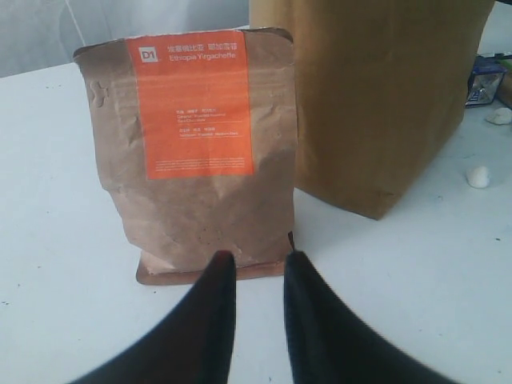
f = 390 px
Q: What's the left-right separation from the fingertips to the upright brown pouch near 196,153? I need it in centimeters.
A: Should be 3.8 centimetres to the left.
Q: How far away along the pointing direction is the upright brown pouch near 196,153 from the gripper fingertips? I need it in centimeters.
A: Roughly 12.8 centimetres.
